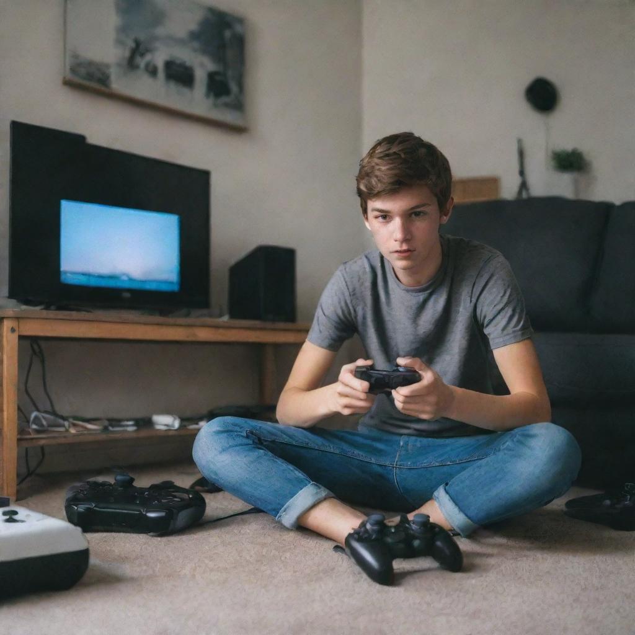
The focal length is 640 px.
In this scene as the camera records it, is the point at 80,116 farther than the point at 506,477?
Yes

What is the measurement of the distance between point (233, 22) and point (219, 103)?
38 centimetres

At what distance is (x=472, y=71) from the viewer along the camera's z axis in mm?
3232

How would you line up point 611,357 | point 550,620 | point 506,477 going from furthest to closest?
point 611,357 > point 506,477 > point 550,620

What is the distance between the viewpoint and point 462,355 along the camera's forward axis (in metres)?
1.30

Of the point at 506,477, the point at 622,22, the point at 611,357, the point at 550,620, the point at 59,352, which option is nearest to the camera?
the point at 550,620

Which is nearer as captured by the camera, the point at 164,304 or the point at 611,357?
the point at 611,357

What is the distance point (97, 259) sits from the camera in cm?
211

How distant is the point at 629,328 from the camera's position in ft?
6.80

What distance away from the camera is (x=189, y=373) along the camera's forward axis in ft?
8.41

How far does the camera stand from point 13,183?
1.89 meters

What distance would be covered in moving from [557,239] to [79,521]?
1.79 metres

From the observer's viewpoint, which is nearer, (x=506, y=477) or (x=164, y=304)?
(x=506, y=477)

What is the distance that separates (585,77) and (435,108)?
0.73 meters

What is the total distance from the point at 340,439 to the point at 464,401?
34 cm

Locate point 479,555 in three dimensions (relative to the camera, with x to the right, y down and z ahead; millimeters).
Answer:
(286, 419, 1123)

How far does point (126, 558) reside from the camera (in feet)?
3.62

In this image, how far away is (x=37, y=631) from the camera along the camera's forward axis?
31.2 inches

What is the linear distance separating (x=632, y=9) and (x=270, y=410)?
2581mm

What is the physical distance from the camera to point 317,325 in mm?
1380

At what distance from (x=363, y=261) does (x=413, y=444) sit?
1.33 ft

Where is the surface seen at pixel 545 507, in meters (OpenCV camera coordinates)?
(0.55, 0.46, 1.55)

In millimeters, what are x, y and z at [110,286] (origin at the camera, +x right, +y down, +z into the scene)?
(-698, -103, 2146)
